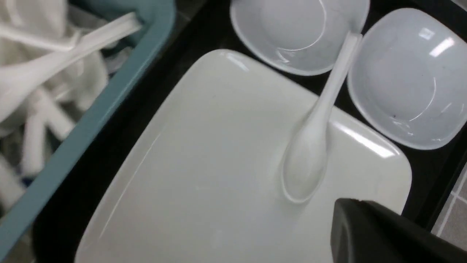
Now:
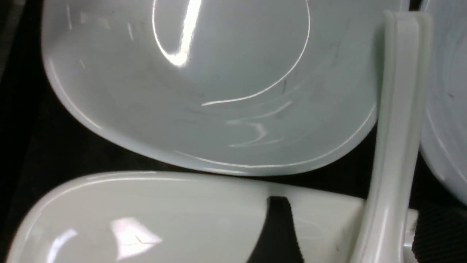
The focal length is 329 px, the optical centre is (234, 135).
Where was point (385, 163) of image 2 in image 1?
[335, 78]
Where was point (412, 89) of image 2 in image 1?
[351, 57]
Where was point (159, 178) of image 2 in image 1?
[254, 61]
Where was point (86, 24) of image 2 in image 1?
[245, 0]
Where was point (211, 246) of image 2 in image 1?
[264, 93]
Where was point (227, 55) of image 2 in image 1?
[290, 30]
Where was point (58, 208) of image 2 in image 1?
[214, 59]
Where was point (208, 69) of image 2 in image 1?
[281, 33]
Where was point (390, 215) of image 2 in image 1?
[332, 96]
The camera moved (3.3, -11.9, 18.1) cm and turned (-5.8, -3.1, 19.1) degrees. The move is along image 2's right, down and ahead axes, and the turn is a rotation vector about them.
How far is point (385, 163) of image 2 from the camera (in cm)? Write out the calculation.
In image 1: (335, 78)
Lens distortion: small
Corrected for the turn = (335, 78) rotated by (5.8, 3.1, -19.1) degrees = (327, 8)
Parallax in y = 8 - 163 = -155 px
Pixels from centre = 8 - 135 = -127 px
Depth = (focal length * move down - pixels from centre * move ahead) / parallax = (329 * (-11.9) - (-127) * 18.1) / (-155) = (-3915.1 - (-2298.7)) / (-155) = -1616.4 / (-155) = 10.4 cm
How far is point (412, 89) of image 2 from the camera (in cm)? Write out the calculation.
In image 1: (351, 57)
Lens distortion: small
Corrected for the turn = (351, 57) rotated by (5.8, 3.1, -19.1) degrees = (336, -20)
Parallax in y = -20 - 89 = -109 px
Pixels from centre = -20 - 135 = -155 px
Depth = (focal length * move down - pixels from centre * move ahead) / parallax = (329 * (-11.9) - (-155) * 18.1) / (-109) = (-3915.1 - (-2805.5)) / (-109) = -1109.6 / (-109) = 10.2 cm
